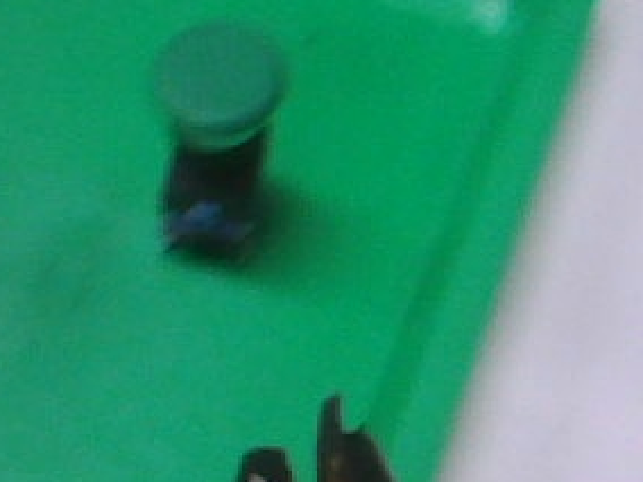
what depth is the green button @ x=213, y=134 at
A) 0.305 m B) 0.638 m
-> A
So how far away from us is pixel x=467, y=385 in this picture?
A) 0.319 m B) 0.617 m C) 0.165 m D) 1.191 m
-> A
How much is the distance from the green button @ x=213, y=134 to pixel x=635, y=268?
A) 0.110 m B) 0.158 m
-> B
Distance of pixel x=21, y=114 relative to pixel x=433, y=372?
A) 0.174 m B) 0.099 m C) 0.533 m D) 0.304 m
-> A
